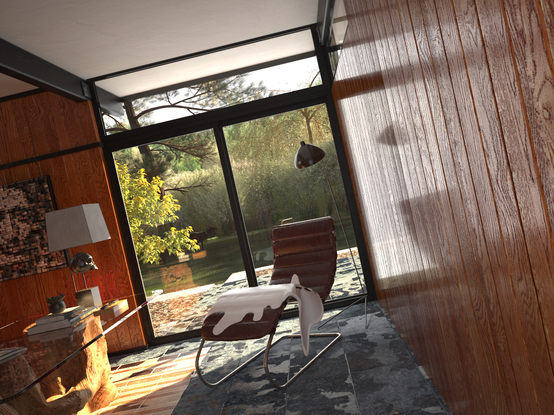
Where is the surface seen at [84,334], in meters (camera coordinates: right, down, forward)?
(-1.03, 0.68, 2.57)

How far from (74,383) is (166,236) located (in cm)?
170

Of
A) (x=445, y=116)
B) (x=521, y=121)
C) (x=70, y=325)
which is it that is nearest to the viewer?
(x=521, y=121)

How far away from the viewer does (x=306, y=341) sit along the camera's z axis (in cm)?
317

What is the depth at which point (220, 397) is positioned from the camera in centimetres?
295

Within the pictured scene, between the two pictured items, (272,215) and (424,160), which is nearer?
(424,160)

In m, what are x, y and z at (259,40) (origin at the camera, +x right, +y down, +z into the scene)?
(-0.16, -1.53, 4.38)

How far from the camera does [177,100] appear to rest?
444 cm

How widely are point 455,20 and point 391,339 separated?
2.58 metres

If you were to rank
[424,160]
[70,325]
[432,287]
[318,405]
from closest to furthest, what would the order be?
[424,160] < [432,287] < [318,405] < [70,325]

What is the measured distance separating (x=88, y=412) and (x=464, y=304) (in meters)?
2.62

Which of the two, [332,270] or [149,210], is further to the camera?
[149,210]

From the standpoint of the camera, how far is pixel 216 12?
360 cm

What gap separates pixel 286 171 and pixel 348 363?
6.47 ft

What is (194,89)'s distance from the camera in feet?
14.5

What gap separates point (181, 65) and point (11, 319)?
9.43ft

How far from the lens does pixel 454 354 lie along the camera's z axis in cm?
187

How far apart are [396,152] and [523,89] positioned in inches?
49.1

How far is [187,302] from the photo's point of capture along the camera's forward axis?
4.51 m

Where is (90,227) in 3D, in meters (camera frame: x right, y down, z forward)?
(-1.29, 0.14, 3.31)

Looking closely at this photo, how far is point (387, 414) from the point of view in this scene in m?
2.29

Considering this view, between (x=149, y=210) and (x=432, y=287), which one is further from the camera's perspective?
(x=149, y=210)

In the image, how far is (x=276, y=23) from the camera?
13.5 feet
